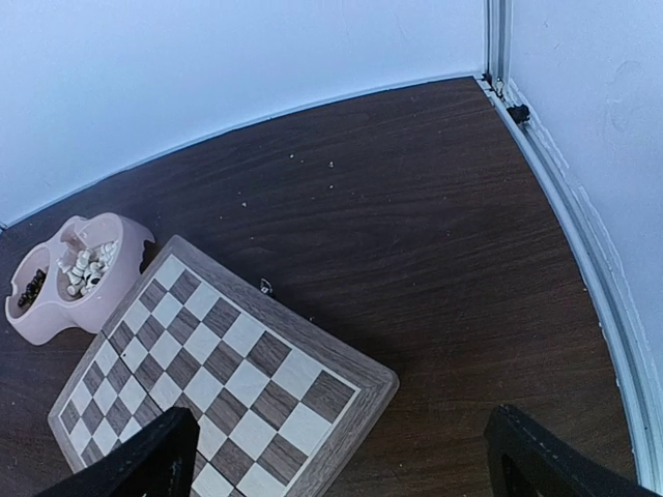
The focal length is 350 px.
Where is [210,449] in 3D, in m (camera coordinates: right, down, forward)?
(-0.100, 0.162, 0.235)

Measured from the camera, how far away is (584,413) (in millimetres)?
202

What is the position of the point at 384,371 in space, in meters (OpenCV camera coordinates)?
(0.035, 0.091, 0.243)

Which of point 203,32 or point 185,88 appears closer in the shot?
point 203,32

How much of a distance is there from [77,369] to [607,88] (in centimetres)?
61.9

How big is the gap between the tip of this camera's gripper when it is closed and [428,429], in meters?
0.176

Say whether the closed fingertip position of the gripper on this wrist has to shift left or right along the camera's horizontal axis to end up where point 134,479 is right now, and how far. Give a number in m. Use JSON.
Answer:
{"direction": "left", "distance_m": 0.049}

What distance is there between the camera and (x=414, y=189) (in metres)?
0.355

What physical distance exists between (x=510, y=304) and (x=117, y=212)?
0.538 metres

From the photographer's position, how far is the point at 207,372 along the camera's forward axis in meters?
0.274

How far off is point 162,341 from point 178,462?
252 millimetres

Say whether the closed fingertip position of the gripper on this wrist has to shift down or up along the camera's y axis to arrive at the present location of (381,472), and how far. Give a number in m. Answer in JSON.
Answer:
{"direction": "down", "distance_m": 0.114}

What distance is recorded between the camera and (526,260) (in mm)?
283

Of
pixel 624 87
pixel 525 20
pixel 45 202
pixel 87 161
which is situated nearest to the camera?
pixel 624 87

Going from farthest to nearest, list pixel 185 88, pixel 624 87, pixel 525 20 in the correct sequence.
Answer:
pixel 185 88 > pixel 525 20 > pixel 624 87

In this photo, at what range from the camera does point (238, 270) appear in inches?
13.94

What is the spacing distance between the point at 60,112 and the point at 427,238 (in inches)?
24.11

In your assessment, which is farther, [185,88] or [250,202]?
[185,88]

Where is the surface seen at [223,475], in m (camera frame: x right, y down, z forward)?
(-0.088, 0.178, 0.222)

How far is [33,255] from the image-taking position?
1.368ft

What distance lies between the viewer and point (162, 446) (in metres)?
0.073

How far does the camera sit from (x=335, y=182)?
1.269ft

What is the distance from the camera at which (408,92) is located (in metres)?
0.447

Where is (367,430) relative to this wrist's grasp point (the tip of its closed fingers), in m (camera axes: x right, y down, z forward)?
(0.021, 0.079, 0.139)

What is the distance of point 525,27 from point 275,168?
1.236 feet

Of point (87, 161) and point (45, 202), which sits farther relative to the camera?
point (45, 202)

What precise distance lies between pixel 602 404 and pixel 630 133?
22.9 cm
